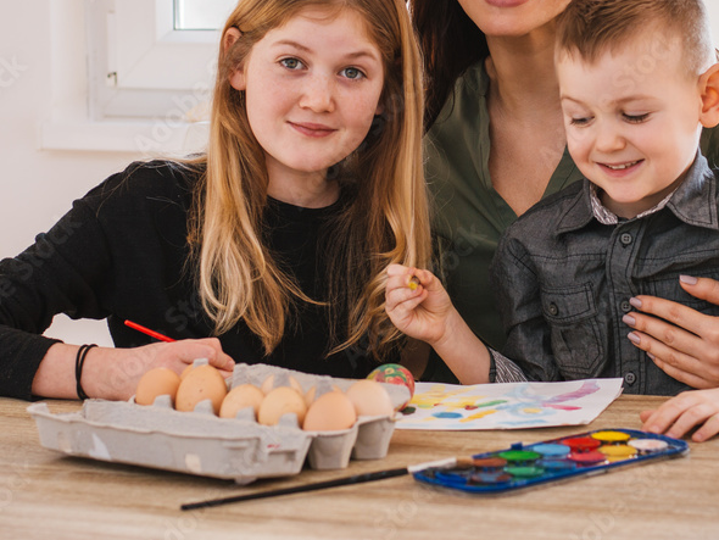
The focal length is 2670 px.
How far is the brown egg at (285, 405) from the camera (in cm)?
219.8
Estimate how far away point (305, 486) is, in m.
2.146
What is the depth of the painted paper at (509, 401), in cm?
236.5
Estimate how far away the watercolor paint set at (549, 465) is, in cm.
217.0
